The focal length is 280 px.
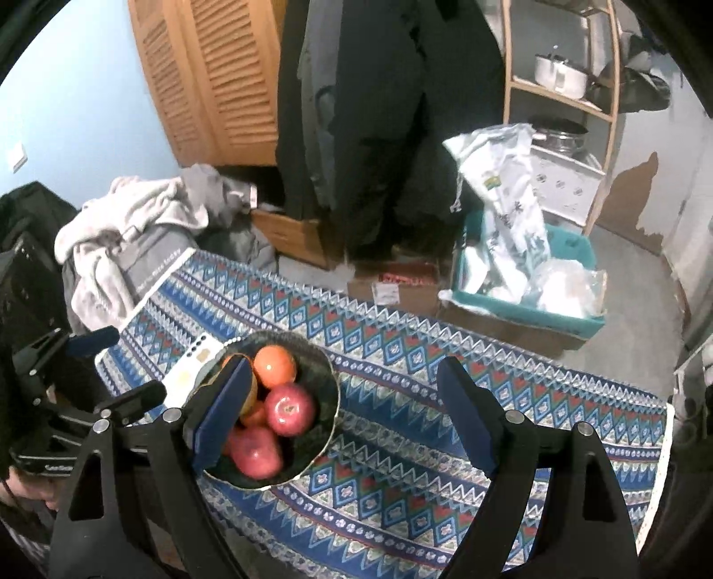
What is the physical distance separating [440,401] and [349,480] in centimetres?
15.9

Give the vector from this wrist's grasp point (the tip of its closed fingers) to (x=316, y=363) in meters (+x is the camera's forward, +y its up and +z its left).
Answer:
(0.240, -0.068, 0.041)

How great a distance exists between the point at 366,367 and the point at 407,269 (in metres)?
0.516

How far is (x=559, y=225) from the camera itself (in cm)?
54.3

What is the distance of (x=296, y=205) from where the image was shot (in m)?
0.693

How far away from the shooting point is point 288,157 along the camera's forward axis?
0.606 metres

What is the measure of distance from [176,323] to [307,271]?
0.608m

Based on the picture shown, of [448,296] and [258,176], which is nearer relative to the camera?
[448,296]

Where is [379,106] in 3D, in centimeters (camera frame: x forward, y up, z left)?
(41.0, 32.3, -6.1)

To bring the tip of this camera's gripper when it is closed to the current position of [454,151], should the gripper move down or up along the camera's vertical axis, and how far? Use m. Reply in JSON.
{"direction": "up", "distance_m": 0.268}

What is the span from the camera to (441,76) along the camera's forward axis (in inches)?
14.75

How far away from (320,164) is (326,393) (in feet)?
1.541

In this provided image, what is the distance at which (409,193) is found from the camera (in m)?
0.595

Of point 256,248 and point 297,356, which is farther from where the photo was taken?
point 256,248

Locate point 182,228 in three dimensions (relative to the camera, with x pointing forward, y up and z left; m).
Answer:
(0.611, 0.154, 0.418)

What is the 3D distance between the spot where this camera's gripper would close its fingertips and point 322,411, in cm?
23.9

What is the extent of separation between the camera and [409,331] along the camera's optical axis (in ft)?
1.302

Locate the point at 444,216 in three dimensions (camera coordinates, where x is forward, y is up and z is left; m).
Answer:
(0.554, 0.156, -0.215)

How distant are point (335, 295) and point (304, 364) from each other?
0.448 feet

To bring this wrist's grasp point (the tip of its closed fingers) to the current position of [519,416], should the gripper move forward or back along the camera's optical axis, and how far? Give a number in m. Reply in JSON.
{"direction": "back", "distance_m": 0.061}

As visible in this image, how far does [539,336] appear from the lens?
0.454 meters

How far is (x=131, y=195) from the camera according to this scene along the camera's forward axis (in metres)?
0.530

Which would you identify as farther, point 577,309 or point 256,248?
point 256,248

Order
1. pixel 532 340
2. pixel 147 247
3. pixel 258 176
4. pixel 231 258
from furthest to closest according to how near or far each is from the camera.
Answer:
pixel 258 176
pixel 231 258
pixel 147 247
pixel 532 340

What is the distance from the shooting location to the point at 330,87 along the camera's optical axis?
42.5 cm

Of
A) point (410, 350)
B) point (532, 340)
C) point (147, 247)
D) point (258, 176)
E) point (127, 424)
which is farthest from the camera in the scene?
point (258, 176)

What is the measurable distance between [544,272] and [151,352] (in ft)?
2.665
